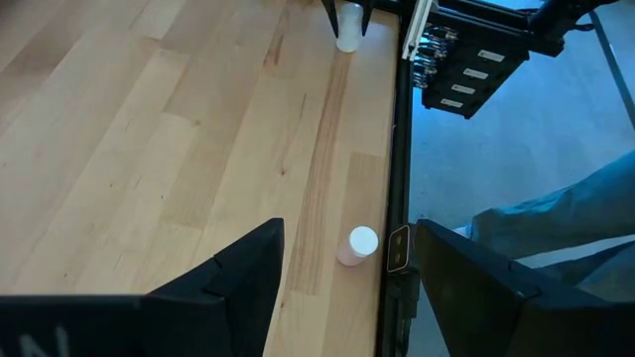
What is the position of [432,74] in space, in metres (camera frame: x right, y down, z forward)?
(0.226, -0.216, 0.648)

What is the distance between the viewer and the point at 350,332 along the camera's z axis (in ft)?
1.021

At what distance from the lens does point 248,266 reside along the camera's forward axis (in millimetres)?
73

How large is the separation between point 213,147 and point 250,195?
0.076m

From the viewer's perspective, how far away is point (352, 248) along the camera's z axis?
0.288 meters

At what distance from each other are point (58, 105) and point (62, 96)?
13mm

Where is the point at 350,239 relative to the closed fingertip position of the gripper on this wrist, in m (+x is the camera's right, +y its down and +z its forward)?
(0.017, 0.033, 0.179)

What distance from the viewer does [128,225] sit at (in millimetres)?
319

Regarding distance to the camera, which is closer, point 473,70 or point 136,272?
point 136,272

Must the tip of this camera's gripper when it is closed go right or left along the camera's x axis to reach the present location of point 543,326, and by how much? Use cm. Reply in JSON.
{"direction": "right", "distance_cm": 2.6}

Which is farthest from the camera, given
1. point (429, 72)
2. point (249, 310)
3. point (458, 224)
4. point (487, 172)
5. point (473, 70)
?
point (487, 172)

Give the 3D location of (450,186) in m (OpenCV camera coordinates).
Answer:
(0.563, 0.024, 1.386)

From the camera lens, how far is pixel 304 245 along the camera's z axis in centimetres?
34.1

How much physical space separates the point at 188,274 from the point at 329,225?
0.957 feet

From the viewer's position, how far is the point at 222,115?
397 millimetres

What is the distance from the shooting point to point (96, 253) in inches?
11.92

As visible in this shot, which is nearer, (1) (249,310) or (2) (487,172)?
(1) (249,310)

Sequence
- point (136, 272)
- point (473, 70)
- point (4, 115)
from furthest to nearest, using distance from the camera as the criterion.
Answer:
point (473, 70), point (4, 115), point (136, 272)

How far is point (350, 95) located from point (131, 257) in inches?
12.89

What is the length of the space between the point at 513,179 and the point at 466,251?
1.622 metres

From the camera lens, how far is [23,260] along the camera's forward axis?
11.42 inches

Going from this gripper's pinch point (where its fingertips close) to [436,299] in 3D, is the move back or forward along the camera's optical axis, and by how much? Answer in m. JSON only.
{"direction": "back", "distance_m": 0.020}

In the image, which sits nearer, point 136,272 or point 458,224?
point 136,272

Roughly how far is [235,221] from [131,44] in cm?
28.9

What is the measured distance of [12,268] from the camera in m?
0.286

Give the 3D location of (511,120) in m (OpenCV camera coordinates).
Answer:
(0.976, -0.312, 1.631)

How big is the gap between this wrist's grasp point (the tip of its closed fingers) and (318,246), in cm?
24.0
